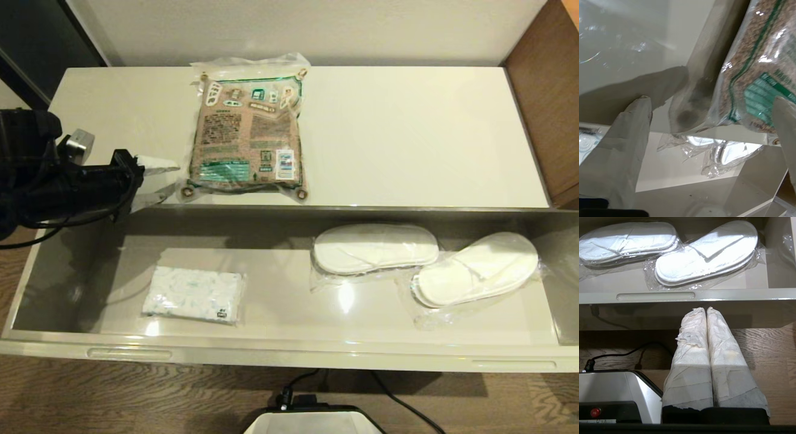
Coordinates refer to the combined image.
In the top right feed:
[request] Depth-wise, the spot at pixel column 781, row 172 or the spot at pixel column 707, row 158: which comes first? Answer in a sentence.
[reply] The nearer one is the spot at pixel column 707, row 158.
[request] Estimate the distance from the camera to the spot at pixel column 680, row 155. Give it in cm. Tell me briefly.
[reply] Looks like 54.2 centimeters.
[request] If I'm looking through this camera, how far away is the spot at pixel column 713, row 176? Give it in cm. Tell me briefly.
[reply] 70.5 centimeters or so.
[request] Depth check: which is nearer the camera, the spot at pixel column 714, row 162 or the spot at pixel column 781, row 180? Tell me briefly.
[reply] The spot at pixel column 714, row 162 sits closer.
